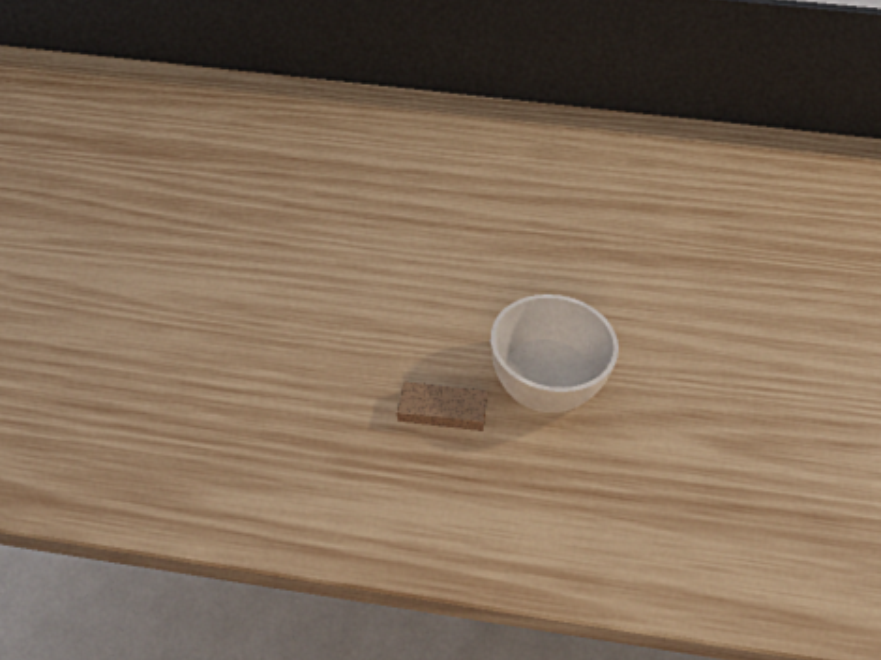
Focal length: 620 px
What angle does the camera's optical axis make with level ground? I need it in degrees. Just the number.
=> 48
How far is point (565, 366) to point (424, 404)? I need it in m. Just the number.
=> 0.132
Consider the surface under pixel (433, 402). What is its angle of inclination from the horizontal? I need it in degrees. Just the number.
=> 0
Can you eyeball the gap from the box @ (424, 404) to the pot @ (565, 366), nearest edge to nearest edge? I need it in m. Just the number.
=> 0.014
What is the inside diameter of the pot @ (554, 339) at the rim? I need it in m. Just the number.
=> 0.097
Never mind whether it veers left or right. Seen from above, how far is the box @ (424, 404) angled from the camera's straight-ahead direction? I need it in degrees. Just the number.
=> 81
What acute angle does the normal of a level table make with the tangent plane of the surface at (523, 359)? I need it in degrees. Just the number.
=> 90
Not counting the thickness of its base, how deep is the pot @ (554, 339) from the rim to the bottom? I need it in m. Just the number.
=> 0.043
